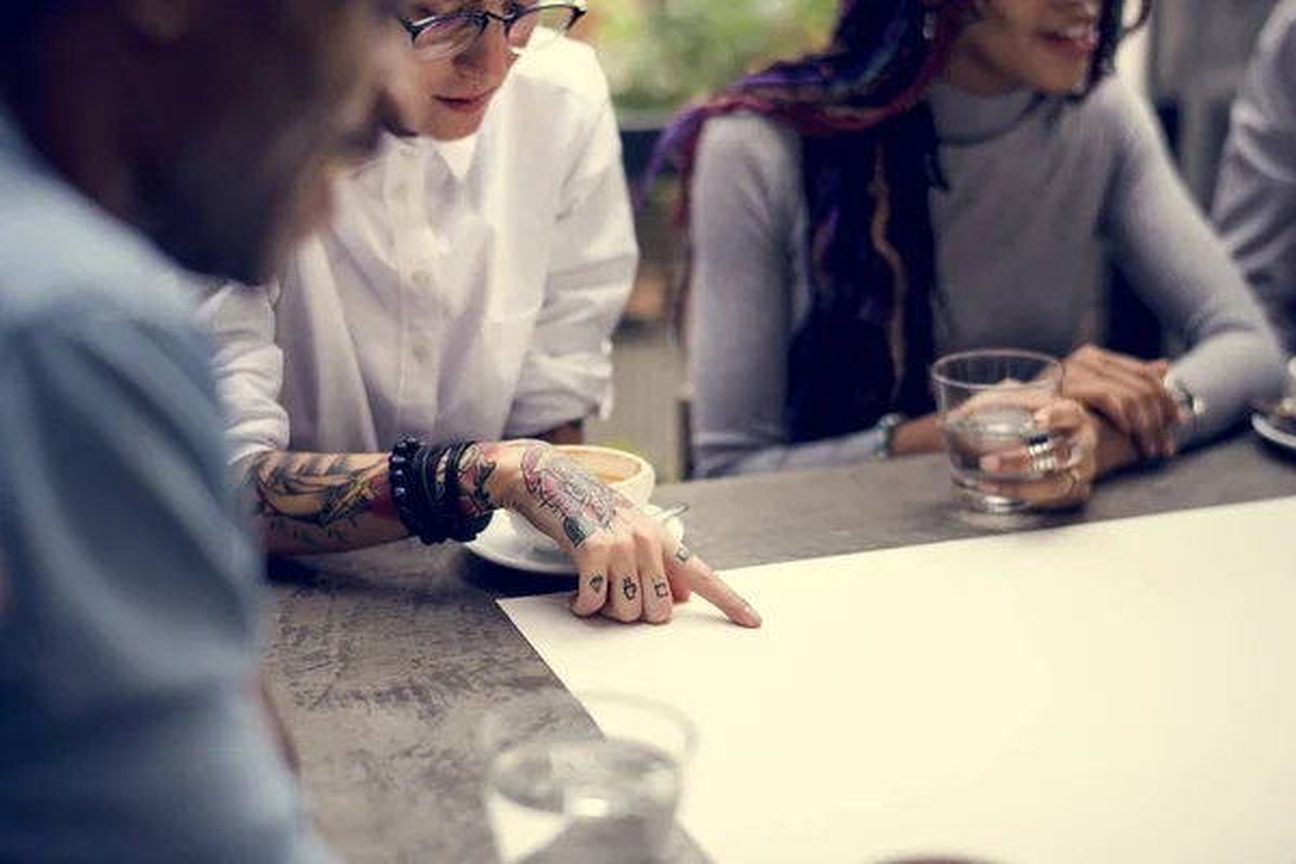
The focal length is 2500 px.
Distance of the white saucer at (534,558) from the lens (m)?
The camera is 1.57m from the white saucer at (534,558).
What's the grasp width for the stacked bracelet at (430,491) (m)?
Approximately 0.07m.
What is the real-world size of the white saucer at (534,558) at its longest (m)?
Roughly 0.13m.
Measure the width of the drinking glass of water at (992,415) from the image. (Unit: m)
0.08m
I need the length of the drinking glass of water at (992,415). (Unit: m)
I'd say 0.11m.
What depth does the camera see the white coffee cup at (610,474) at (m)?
Depth: 1.63m.
